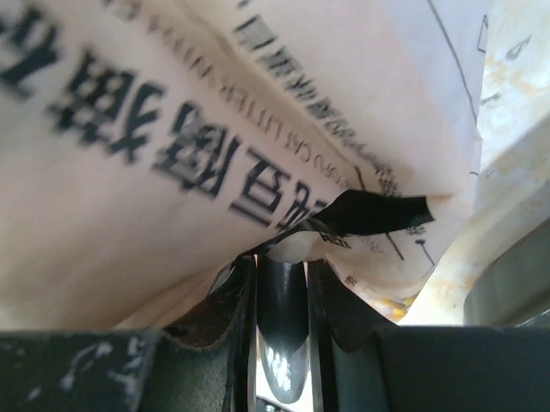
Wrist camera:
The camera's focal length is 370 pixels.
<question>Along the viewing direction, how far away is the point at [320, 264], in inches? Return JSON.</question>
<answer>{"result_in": 4.9}</answer>
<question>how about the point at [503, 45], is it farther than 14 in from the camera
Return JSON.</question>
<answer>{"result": false}</answer>
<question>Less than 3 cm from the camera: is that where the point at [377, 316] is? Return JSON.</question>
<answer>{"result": false}</answer>
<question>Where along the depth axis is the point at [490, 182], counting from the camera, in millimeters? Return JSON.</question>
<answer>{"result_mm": 176}</answer>
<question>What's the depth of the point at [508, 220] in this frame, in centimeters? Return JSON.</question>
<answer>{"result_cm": 18.5}</answer>
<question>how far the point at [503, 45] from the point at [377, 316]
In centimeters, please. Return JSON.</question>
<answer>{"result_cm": 12.9}</answer>
